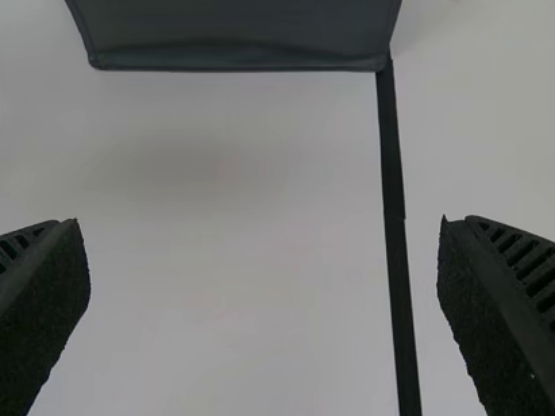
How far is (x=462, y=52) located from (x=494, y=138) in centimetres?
10.7

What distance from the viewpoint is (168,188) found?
0.480 metres

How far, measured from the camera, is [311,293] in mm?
441

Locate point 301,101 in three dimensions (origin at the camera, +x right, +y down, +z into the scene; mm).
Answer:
(24, -104, 519)

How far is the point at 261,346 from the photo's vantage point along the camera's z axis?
423 mm

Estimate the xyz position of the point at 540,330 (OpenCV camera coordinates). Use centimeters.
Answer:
(3.9, 1.8, 7.6)

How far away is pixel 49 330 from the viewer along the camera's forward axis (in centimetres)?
9.9

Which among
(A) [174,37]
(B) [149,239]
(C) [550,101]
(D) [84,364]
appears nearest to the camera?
(D) [84,364]

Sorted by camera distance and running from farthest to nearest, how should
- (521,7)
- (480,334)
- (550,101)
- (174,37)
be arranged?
1. (521,7)
2. (550,101)
3. (174,37)
4. (480,334)

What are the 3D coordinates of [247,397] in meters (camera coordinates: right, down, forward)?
(-0.022, 0.145, 0.408)

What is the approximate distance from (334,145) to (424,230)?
11.5 cm

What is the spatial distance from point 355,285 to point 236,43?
24.8 cm

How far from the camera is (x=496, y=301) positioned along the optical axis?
8.4 centimetres

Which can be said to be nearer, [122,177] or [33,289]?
[33,289]

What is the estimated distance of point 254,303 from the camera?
0.438 m

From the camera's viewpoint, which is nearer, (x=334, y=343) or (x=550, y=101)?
(x=334, y=343)

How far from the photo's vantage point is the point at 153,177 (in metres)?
0.484

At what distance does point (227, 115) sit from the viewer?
51.2cm

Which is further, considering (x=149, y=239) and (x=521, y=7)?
(x=521, y=7)

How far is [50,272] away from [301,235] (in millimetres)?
367

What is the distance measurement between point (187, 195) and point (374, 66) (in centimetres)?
22.6

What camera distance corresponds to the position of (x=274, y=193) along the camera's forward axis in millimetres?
478

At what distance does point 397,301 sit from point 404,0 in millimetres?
339
